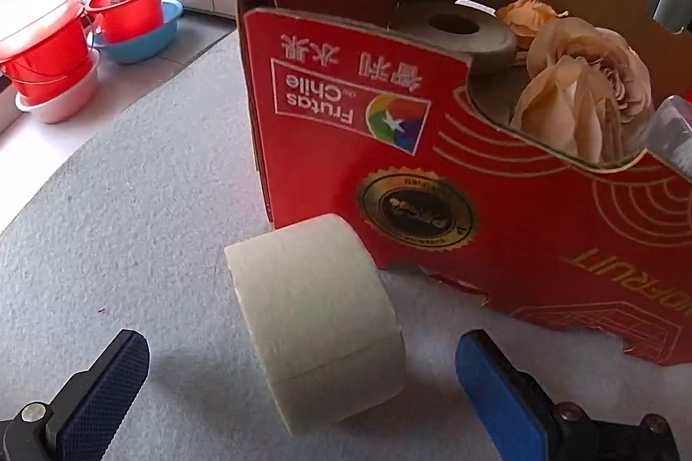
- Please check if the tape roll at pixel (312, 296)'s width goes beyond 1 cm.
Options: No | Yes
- Yes
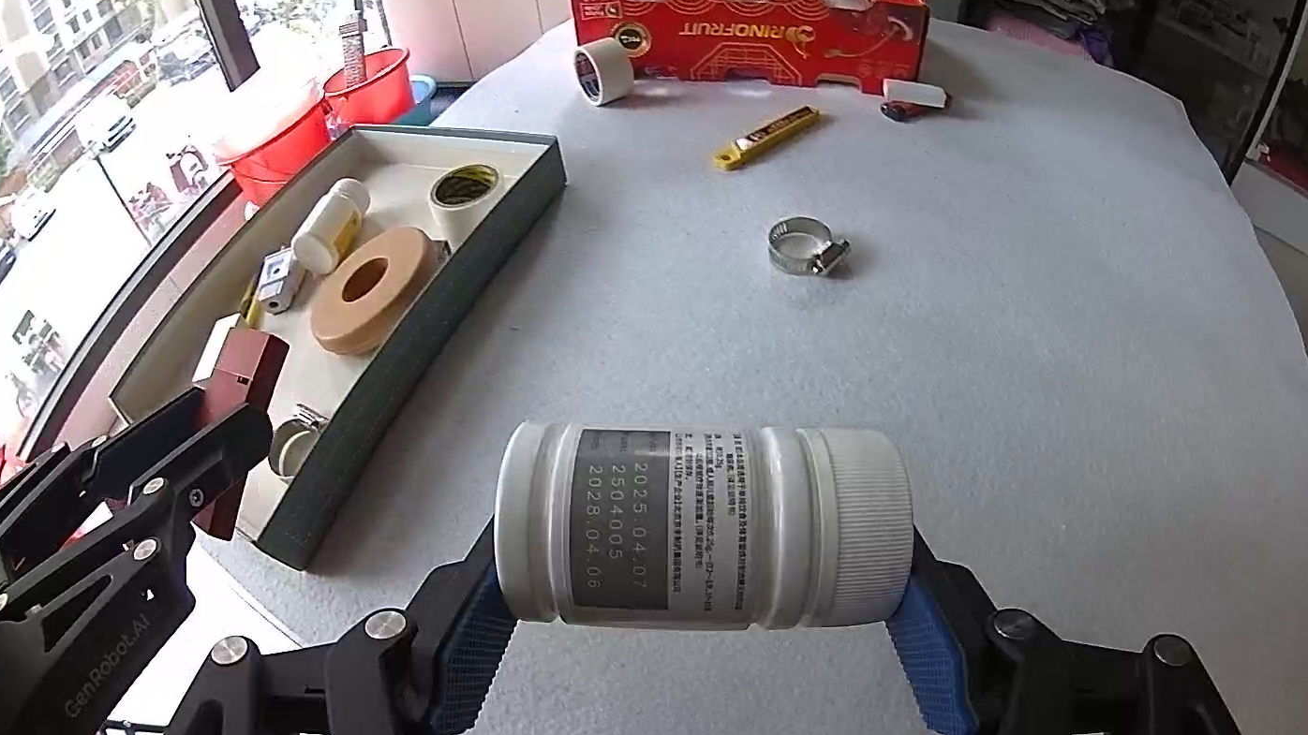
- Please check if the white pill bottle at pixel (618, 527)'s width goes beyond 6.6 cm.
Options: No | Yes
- No
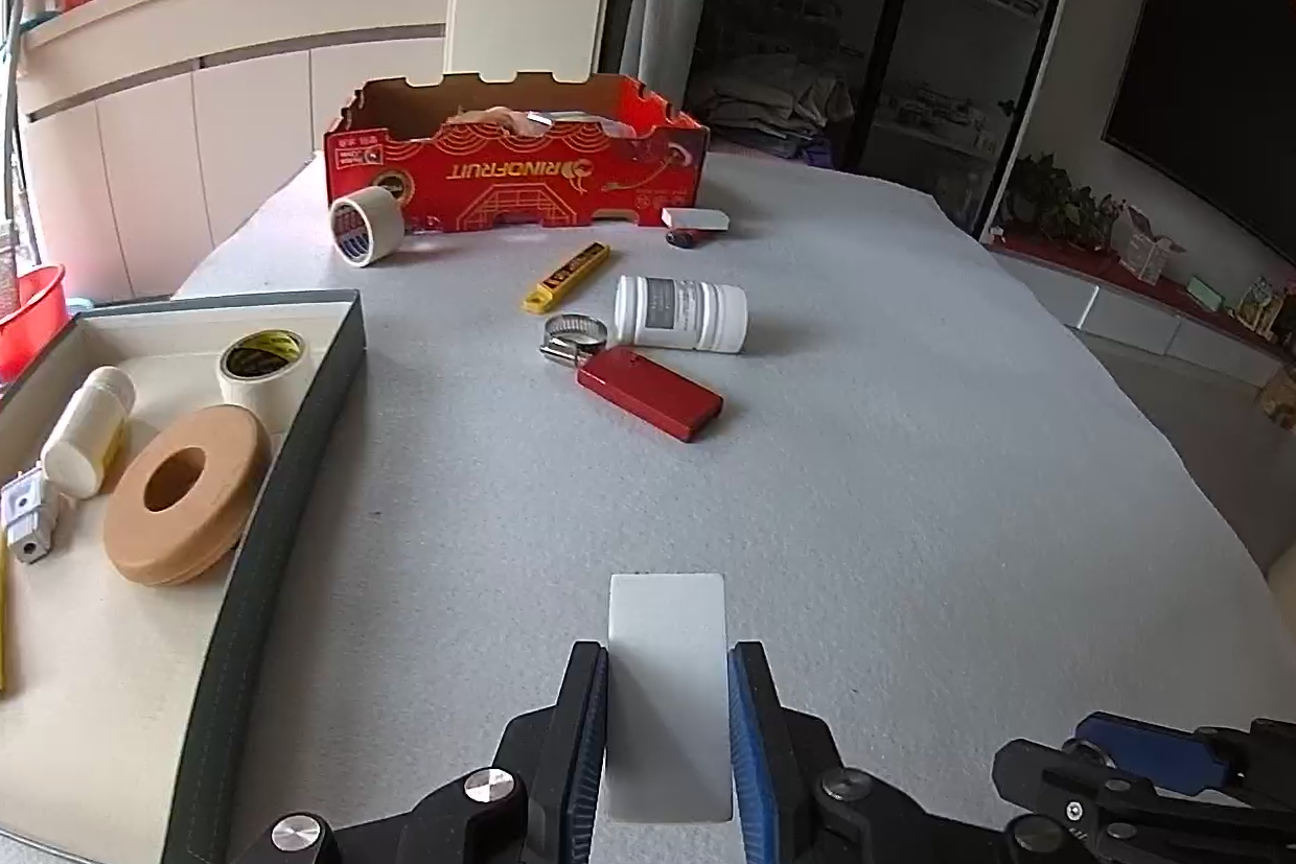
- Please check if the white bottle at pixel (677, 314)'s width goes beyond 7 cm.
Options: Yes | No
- No
